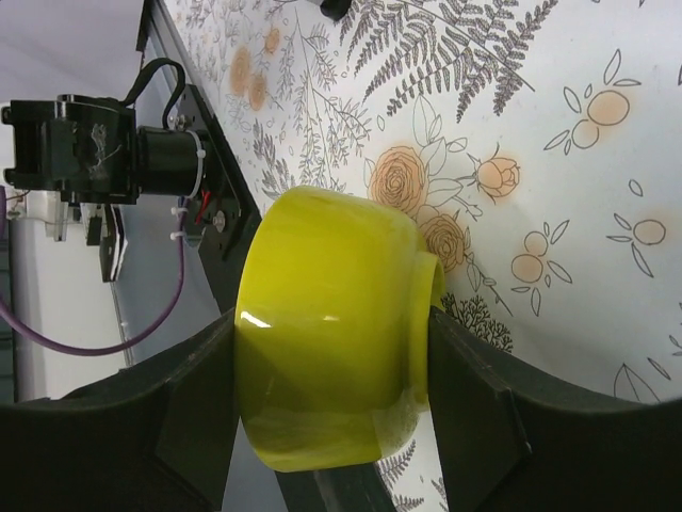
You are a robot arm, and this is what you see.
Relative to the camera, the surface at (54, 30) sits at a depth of 0.529 m.
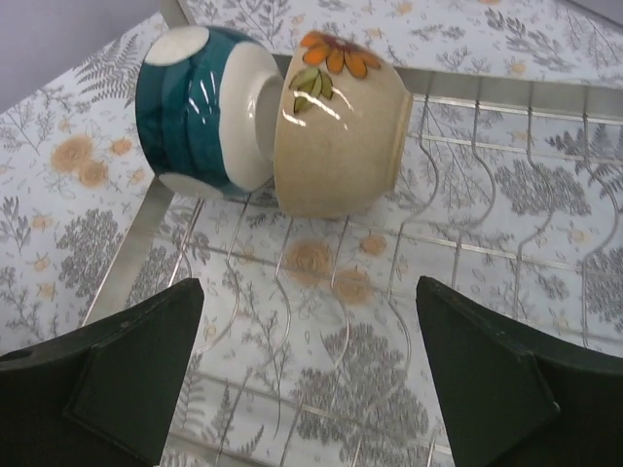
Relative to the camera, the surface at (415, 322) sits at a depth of 0.283 m.
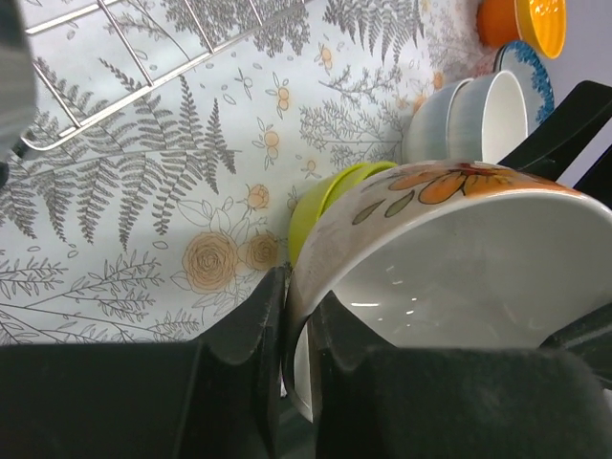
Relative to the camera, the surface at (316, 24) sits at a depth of 0.297 m.
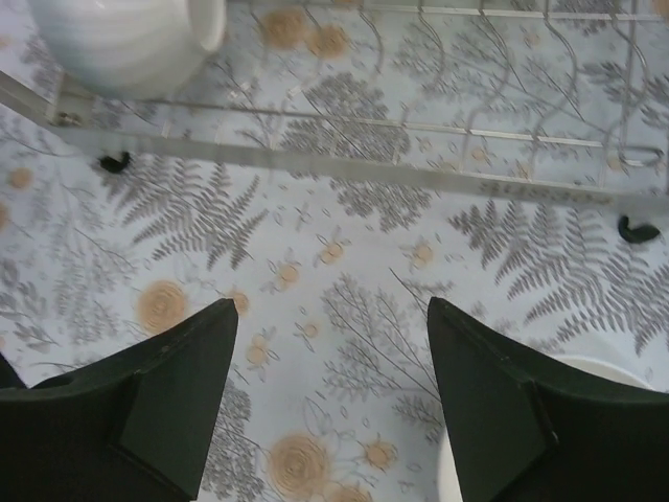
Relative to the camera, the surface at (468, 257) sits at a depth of 0.274 m.
